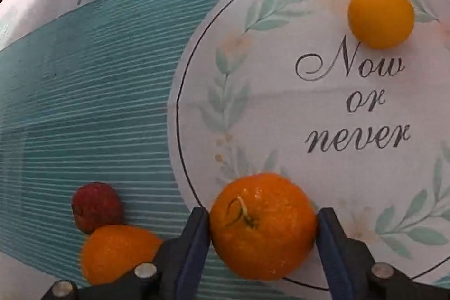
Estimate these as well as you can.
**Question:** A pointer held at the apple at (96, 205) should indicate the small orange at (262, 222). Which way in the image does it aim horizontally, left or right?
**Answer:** right

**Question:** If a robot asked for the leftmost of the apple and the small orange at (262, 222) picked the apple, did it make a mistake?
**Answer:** no

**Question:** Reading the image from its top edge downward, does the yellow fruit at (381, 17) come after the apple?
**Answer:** no

